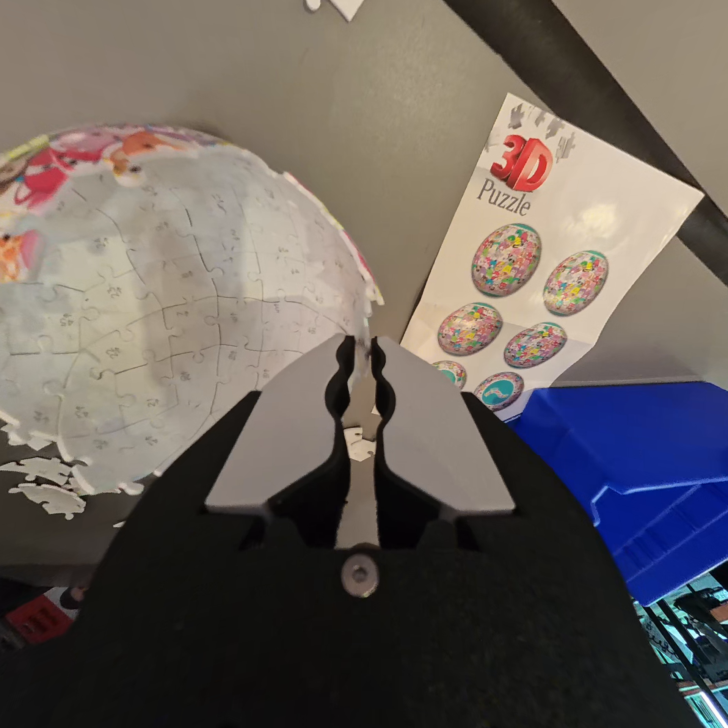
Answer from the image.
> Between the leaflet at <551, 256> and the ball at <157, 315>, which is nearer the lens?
the ball
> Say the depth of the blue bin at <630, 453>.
20 cm
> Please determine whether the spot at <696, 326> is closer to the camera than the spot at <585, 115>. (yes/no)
no
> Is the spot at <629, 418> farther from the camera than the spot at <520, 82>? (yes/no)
yes
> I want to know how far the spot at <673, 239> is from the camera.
20 cm
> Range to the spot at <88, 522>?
28 cm
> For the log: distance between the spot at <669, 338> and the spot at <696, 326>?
2 cm
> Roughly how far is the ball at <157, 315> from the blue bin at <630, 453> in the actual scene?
30 cm
